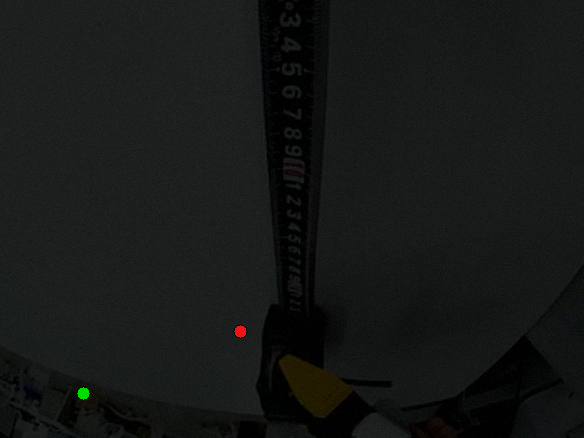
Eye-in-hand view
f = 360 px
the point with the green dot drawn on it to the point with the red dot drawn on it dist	4.382 metres
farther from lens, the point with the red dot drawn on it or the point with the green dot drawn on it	the point with the green dot drawn on it
